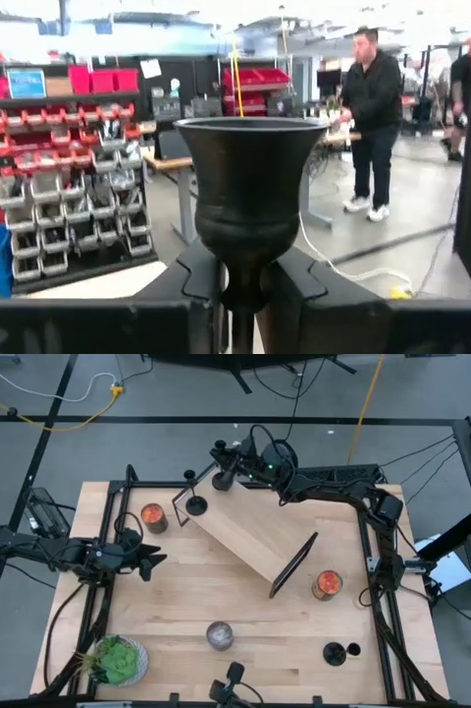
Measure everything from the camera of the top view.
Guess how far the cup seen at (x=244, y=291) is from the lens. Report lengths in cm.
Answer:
7.8 cm
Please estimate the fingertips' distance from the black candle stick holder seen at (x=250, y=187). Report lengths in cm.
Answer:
4.5 cm
